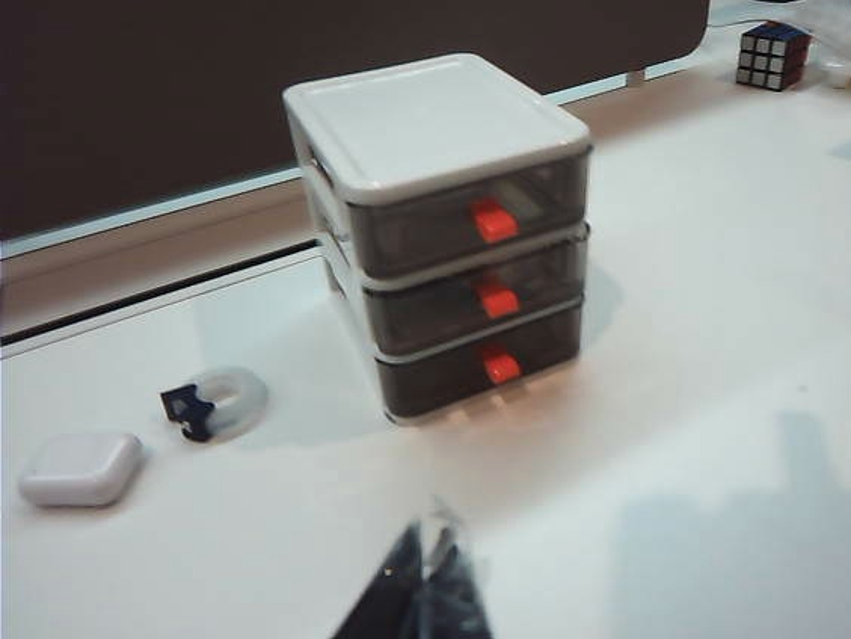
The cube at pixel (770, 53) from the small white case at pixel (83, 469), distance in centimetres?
78.5

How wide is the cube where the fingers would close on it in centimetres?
7.6

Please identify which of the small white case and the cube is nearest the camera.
small white case

